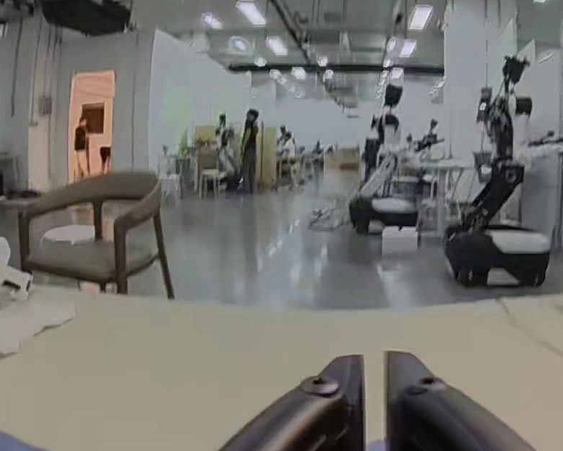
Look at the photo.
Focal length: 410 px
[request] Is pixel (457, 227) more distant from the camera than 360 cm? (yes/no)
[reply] no
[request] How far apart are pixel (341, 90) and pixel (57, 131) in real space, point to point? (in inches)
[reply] About 220.9 in.
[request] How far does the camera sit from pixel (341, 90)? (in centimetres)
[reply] 734.4 cm from the camera.
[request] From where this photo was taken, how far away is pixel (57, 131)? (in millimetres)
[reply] 7307 mm or so.
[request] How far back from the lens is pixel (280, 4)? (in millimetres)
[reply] 7296 mm or so.
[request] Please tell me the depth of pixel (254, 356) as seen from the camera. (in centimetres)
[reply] About 79.4 cm from the camera.
